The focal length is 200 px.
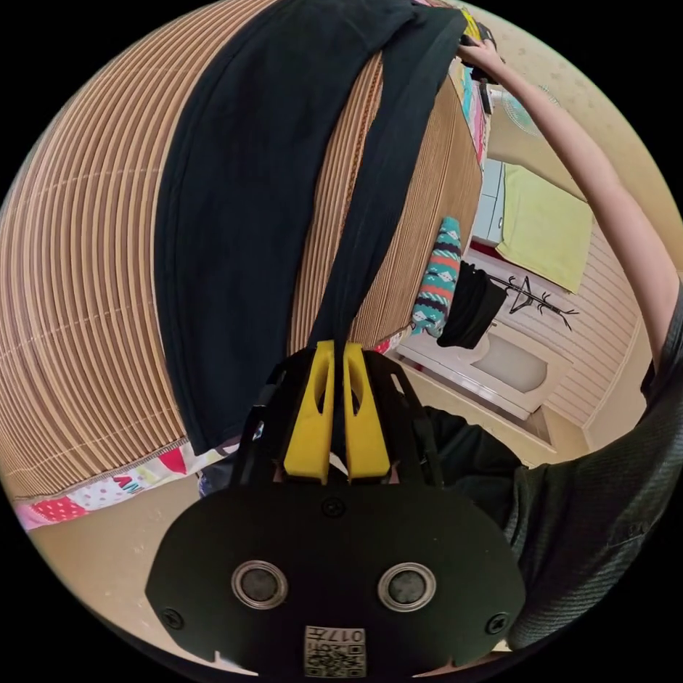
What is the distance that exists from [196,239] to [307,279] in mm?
125

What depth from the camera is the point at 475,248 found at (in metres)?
1.59

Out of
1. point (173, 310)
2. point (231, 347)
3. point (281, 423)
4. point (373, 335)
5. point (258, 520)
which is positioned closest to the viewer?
point (258, 520)

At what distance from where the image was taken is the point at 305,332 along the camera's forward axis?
0.25m

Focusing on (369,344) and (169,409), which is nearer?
(169,409)

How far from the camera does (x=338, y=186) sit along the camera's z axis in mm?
194

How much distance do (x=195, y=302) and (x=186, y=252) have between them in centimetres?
3.7

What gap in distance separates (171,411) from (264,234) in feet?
0.57

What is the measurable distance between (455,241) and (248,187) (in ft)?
1.91

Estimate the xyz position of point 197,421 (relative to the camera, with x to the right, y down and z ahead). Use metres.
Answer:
(-0.134, 0.073, 0.155)

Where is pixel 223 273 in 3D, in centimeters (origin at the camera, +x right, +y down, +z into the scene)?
(-8.9, -5.1, 13.6)

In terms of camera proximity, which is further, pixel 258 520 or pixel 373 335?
pixel 373 335

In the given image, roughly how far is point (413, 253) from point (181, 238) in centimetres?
44.2

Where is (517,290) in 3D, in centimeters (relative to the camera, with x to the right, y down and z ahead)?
(155.1, -46.3, 138.7)

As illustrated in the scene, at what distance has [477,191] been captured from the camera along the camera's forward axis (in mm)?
683

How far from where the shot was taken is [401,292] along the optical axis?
17.88 inches

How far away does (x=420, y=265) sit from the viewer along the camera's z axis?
0.49 meters

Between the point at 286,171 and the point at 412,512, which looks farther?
the point at 286,171

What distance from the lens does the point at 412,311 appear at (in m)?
0.58

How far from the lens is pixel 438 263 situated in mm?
521

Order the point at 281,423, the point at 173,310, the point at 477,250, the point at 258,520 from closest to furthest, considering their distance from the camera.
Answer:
the point at 258,520
the point at 281,423
the point at 173,310
the point at 477,250

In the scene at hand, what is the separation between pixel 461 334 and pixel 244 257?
2.721ft

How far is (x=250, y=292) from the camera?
159mm
